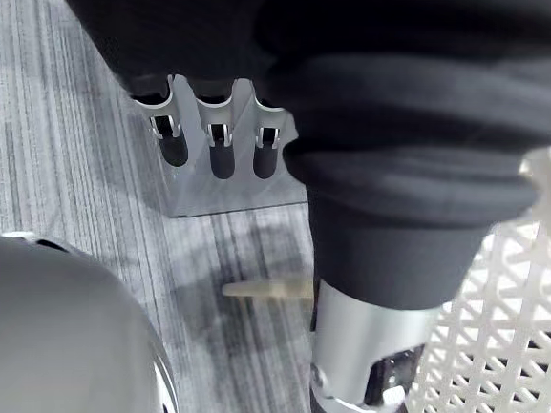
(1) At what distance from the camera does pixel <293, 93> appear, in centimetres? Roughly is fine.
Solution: 6
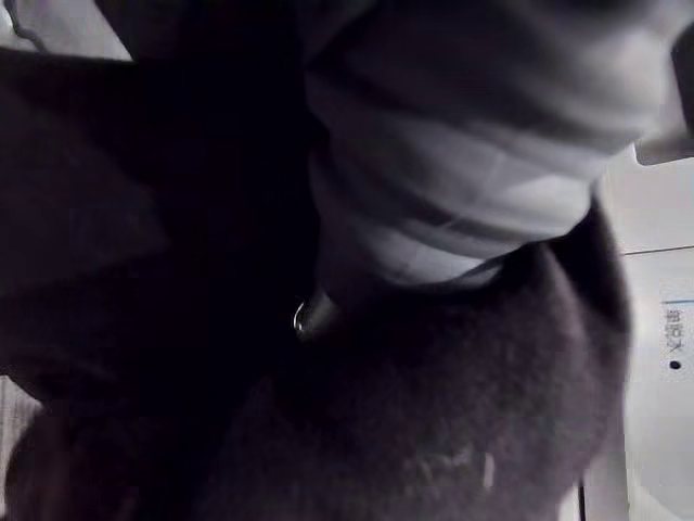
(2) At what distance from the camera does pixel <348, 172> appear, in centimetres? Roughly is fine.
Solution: 7
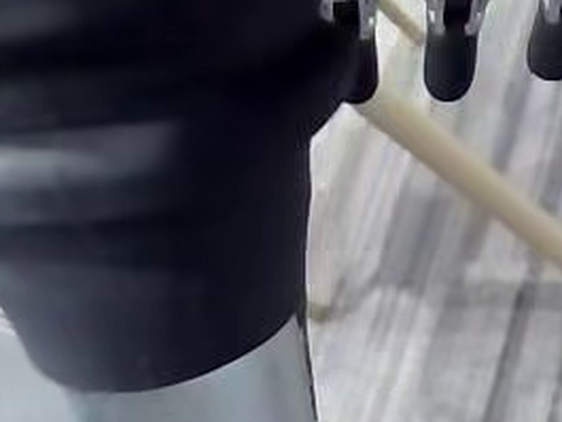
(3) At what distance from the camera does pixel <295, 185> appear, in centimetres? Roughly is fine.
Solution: 7
